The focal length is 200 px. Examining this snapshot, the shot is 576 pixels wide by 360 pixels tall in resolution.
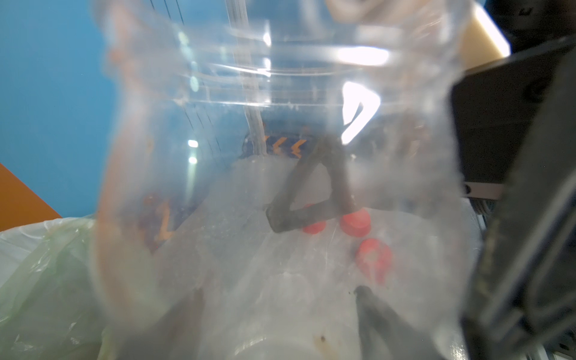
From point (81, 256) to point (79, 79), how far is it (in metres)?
0.296

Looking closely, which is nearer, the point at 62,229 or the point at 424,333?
the point at 424,333

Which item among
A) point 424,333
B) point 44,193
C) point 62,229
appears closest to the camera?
point 424,333

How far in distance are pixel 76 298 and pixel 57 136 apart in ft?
0.823

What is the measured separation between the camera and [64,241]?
20.1 centimetres

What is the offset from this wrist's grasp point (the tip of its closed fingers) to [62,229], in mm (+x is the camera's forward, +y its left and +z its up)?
(101, 214, 2)

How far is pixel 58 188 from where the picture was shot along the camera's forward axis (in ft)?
1.120

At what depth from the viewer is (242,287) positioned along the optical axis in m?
0.146

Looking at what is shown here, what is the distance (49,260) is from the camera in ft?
0.665

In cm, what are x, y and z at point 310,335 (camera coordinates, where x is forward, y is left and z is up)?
(12.9, -1.9, -9.5)

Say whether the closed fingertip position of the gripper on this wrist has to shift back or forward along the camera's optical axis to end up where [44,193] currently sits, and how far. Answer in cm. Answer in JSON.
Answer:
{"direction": "forward", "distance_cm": 23.3}

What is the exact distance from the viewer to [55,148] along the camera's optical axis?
13.00 inches

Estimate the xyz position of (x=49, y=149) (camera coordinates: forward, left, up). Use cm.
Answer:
(32.4, 37.5, 4.0)

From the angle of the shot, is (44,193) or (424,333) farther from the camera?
(44,193)

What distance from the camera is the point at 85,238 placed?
194mm

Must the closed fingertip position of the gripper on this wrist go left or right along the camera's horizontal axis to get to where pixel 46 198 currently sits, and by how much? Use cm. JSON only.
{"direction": "left", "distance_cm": 38.7}

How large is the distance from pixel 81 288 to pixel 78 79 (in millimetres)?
314

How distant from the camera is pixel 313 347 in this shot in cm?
11.7

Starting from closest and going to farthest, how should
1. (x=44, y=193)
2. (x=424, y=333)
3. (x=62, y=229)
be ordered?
(x=424, y=333), (x=62, y=229), (x=44, y=193)

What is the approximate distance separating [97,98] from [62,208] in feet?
0.625

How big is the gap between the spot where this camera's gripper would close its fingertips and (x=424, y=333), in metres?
0.060

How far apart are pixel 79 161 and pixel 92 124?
66 mm

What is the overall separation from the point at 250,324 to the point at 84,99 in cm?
44.0

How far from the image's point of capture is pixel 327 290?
135 mm

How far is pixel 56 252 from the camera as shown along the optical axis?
203mm

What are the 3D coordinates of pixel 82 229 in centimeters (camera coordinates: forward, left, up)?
(19.0, 18.9, -4.6)
